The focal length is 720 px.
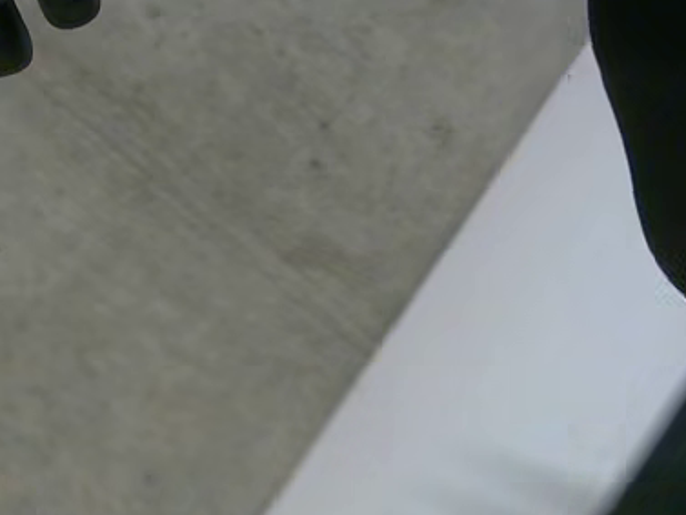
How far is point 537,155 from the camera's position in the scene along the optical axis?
67.4cm

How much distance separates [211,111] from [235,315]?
18.5 cm

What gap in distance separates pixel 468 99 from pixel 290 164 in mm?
205

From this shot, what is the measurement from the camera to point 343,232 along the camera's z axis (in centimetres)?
67.1

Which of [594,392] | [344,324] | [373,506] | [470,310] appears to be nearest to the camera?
[594,392]

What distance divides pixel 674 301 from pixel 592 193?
0.169 m

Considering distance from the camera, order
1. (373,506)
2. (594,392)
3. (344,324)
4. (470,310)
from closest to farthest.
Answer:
(594,392) < (373,506) < (470,310) < (344,324)

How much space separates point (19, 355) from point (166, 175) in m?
0.194

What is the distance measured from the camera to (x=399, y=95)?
70.4cm

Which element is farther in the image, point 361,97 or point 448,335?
point 361,97

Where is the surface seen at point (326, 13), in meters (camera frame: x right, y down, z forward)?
(-0.016, -0.236, 0.683)

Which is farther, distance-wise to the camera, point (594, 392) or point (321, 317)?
point (321, 317)

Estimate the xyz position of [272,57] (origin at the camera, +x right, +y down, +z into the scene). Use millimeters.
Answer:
(-67, -188, 659)

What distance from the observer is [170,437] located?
599 mm

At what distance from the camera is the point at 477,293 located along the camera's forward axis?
57.3cm

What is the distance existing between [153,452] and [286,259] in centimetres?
20.2

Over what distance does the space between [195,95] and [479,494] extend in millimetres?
415

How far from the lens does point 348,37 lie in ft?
2.262

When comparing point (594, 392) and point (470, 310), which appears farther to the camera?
point (470, 310)

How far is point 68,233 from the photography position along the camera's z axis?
0.581m

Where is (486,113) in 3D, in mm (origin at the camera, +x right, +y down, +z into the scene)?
(145, -147, 738)

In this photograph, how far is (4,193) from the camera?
1.853 ft

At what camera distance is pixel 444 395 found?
0.501 m
